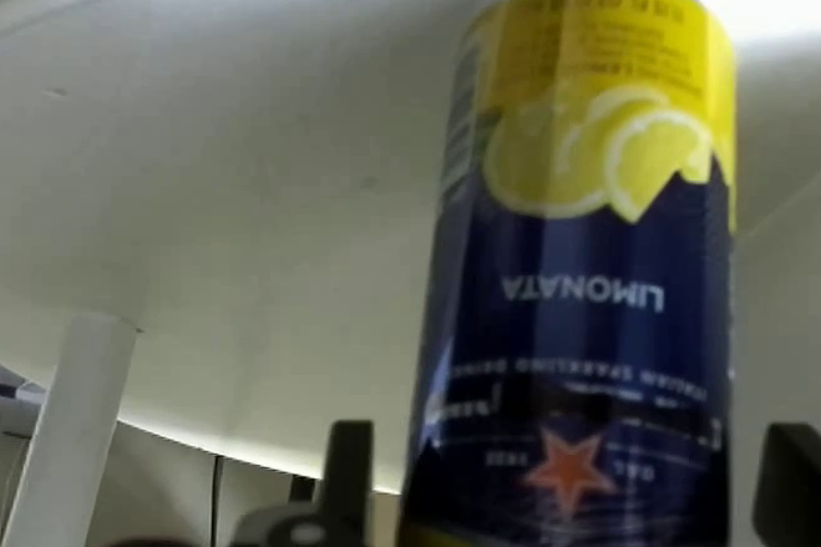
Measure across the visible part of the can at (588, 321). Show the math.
True span ≈ 5.3 cm
Edge pixels: (423, 319), (730, 324)
Span in pixels = √((730 - 423)² + (324 - 319)²) = 307 px
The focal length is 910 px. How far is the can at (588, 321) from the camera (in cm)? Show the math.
Distance from the camera = focal length · true span / span in pixels = 910 · 5.3 / 307 = 15.7 cm
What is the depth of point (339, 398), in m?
0.458
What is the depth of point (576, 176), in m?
0.155
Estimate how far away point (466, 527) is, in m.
0.142
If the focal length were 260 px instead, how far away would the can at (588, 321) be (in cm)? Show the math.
Distance from the camera = focal length · true span / span in pixels = 260 · 5.3 / 307 = 4.5 cm
